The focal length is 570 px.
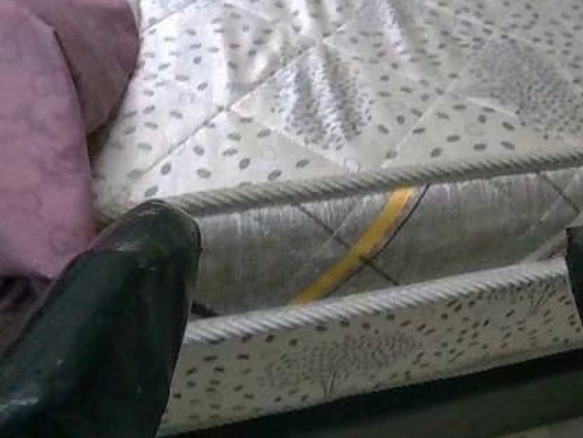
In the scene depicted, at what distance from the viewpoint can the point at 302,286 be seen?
32.0 centimetres

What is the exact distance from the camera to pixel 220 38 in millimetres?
394

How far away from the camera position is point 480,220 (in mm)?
330

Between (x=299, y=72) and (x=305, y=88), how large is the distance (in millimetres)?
19

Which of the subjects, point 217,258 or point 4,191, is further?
point 217,258

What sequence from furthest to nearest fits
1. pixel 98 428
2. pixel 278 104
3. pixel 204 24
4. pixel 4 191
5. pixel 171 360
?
pixel 204 24 → pixel 278 104 → pixel 4 191 → pixel 171 360 → pixel 98 428

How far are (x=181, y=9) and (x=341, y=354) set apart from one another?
27.1 cm

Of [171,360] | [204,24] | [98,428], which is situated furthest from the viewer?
[204,24]

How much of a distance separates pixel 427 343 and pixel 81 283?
1.163 ft

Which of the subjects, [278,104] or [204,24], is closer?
[278,104]

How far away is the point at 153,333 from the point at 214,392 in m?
0.314

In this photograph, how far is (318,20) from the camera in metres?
0.422

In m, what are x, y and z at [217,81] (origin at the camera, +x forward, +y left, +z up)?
(0.362, 0.046, 0.087)

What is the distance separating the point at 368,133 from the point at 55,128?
0.174 m

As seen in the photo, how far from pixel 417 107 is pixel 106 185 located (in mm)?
194

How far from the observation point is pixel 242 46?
0.389 metres

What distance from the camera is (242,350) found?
34.2 cm

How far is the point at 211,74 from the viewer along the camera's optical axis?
1.202ft

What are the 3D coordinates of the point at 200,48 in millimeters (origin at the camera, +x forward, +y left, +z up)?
(385, 61, 115)

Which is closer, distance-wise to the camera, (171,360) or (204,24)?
(171,360)

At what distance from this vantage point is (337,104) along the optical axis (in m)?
0.356

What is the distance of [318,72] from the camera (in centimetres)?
37.7

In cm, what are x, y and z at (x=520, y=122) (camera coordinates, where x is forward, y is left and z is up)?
(35.5, -14.9, 6.3)
